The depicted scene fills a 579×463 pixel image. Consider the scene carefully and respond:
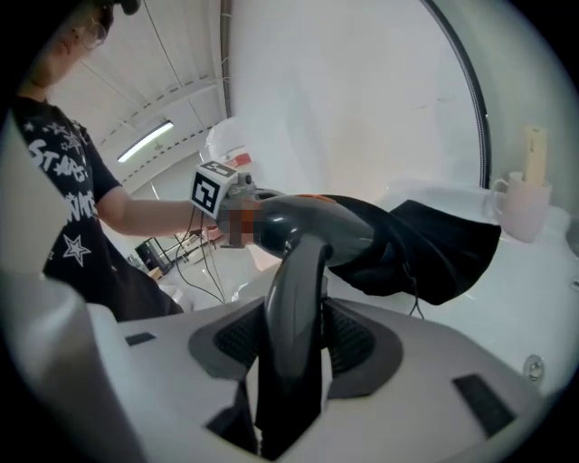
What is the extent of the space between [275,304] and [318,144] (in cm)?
70.4

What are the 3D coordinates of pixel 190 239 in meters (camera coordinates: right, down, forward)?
(-2.463, 0.226, 2.883)

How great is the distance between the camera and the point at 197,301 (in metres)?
2.207

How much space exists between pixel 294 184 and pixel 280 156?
271mm

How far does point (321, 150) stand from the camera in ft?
1.967

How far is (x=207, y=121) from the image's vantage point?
2.393 metres

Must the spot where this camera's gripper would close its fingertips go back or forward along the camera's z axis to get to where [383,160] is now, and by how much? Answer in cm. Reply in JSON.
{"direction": "forward", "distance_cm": 24.8}

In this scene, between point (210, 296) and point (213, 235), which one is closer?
point (210, 296)

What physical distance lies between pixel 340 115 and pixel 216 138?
0.607 m

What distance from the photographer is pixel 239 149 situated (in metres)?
0.635

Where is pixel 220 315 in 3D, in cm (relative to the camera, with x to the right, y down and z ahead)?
(-4.3, 5.1, 6.9)

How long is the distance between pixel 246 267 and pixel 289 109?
216.1cm

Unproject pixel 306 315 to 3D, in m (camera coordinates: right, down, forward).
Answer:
(0.010, 0.057, 0.083)

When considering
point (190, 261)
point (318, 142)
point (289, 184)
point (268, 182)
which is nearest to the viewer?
point (318, 142)

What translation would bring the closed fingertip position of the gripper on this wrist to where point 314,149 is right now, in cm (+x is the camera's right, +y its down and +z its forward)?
(12.4, -46.9, 53.9)

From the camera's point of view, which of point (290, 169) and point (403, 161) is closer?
point (403, 161)

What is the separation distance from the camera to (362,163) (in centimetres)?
43.4

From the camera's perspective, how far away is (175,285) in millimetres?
2439

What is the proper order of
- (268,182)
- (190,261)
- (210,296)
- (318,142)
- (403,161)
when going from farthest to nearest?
1. (190,261)
2. (210,296)
3. (268,182)
4. (318,142)
5. (403,161)

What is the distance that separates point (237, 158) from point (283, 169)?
0.559m

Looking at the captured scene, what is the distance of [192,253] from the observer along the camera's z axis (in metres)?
2.771

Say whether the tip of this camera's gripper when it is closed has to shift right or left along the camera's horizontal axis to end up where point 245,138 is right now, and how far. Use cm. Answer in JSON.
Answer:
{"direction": "left", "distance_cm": 24.1}

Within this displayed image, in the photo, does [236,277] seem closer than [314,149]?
No

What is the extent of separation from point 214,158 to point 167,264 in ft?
11.870

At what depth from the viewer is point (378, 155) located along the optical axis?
0.361 metres

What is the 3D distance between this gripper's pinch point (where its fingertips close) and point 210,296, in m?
2.912

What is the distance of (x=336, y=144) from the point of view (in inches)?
19.46
